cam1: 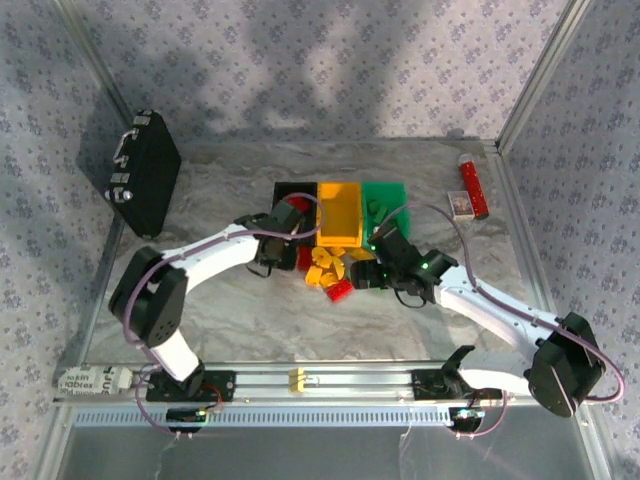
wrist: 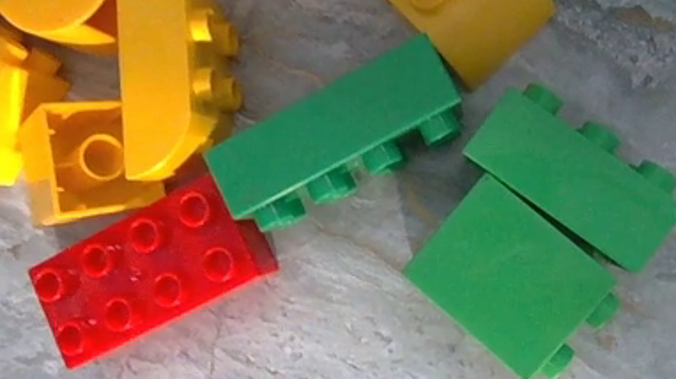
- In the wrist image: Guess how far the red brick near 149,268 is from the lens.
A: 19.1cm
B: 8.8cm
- A
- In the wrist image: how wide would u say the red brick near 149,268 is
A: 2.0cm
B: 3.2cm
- B
